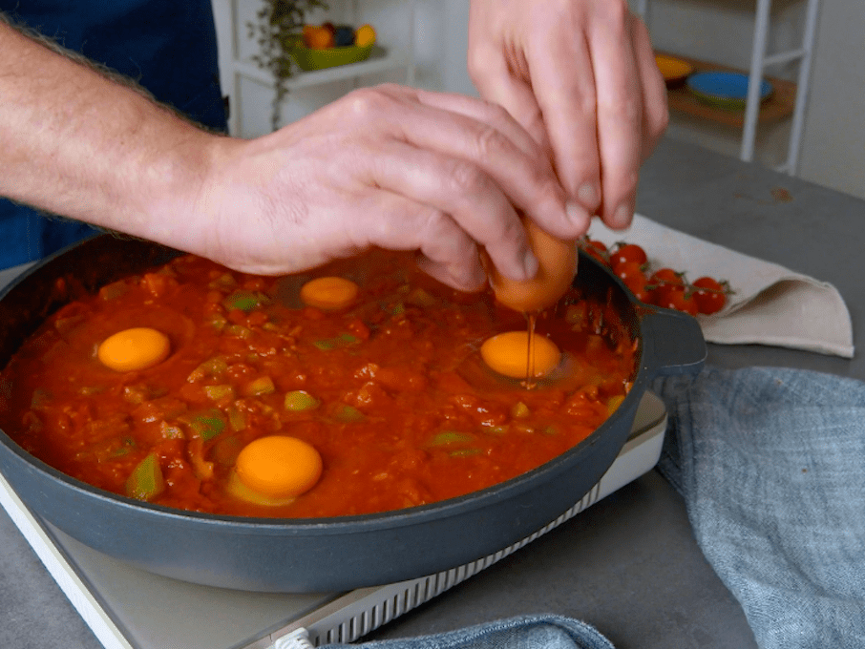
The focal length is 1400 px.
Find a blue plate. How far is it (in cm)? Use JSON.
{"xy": [723, 88], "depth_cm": 298.0}
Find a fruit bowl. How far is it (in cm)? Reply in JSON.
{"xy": [327, 55], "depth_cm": 305.2}
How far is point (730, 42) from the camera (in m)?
3.148
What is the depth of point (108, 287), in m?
1.415
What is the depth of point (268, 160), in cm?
113.9
